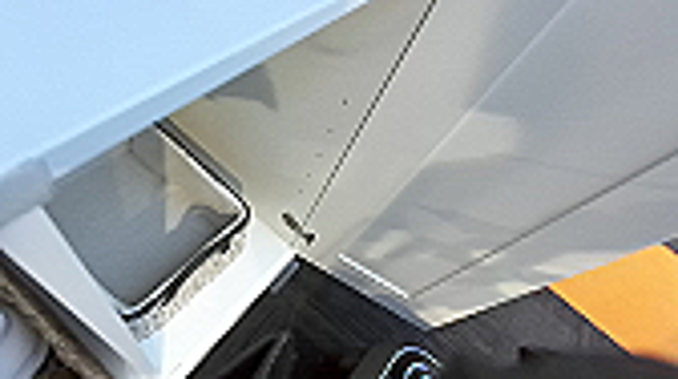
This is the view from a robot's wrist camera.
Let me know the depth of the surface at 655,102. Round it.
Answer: 36 cm
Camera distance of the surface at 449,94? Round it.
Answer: 45 cm
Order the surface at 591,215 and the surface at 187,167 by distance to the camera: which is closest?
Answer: the surface at 591,215
